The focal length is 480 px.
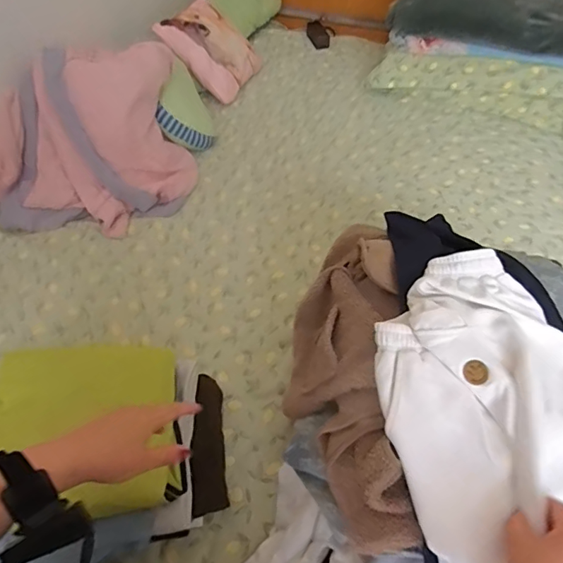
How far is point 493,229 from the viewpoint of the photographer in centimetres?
116.9

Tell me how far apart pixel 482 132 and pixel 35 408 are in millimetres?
1381

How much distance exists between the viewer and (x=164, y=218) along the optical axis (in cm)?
116.8

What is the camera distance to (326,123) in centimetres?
145.1

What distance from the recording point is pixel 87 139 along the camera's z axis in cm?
112.7

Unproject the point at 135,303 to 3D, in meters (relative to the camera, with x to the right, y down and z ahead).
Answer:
(-0.307, 0.046, 1.024)

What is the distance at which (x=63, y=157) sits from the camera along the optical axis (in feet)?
3.73

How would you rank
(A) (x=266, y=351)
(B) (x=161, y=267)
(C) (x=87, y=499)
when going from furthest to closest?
(B) (x=161, y=267)
(A) (x=266, y=351)
(C) (x=87, y=499)

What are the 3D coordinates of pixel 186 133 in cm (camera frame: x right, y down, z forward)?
(-25.4, -40.1, 130.5)

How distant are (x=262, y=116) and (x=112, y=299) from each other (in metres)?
0.77

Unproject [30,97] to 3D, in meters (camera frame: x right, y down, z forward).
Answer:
(-0.565, -0.415, 1.107)

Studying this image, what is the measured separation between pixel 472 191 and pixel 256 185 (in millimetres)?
580

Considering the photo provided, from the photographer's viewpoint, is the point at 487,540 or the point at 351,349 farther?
the point at 351,349

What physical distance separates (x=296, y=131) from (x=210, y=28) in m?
0.41

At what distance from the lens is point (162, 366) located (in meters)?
0.81

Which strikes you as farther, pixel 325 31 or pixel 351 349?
pixel 325 31

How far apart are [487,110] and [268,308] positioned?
103.4 cm

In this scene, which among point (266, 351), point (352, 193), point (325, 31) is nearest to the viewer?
point (266, 351)

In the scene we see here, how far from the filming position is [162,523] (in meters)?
0.66

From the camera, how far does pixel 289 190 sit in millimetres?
1260

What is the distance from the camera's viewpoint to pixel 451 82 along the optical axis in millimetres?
1491

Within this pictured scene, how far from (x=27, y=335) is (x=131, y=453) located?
613mm
